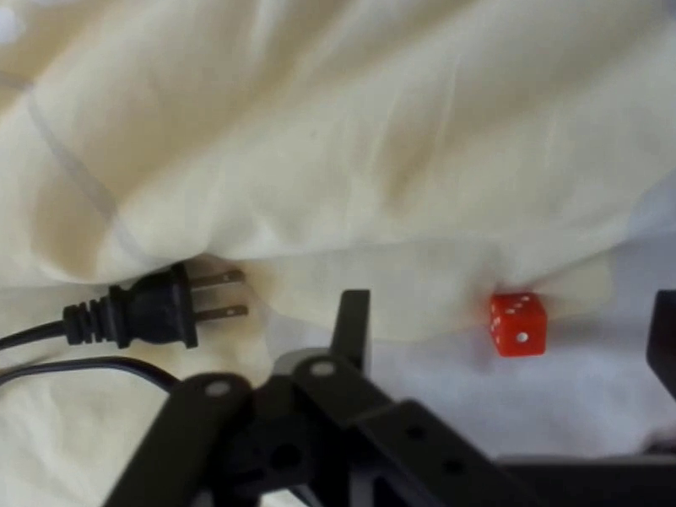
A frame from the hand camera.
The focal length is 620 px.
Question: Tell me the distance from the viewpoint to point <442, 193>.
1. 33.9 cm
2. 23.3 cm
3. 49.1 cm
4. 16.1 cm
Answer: 4

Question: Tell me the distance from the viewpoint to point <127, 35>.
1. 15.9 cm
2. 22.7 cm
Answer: 1

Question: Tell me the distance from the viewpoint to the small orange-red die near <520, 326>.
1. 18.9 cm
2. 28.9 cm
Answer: 1

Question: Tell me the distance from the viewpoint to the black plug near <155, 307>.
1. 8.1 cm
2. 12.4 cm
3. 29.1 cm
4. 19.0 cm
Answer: 4

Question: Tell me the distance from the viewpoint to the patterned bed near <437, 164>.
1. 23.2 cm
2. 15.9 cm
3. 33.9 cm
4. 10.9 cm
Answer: 2

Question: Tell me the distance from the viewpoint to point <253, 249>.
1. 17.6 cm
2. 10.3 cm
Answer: 1

